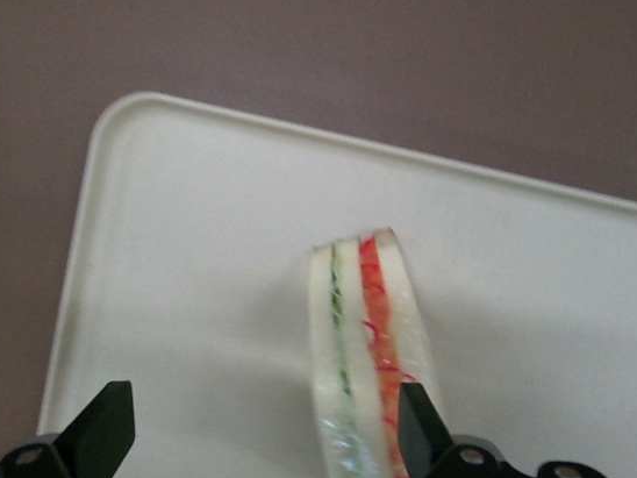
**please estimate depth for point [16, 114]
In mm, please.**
264 mm

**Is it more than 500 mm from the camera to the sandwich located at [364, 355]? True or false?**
false

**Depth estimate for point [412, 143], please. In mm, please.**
249 mm

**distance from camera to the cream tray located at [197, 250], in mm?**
257 mm

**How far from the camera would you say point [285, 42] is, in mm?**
251 mm

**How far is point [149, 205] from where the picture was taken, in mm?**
258 mm

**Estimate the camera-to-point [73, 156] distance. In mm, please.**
263 mm

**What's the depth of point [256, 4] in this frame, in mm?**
251 mm

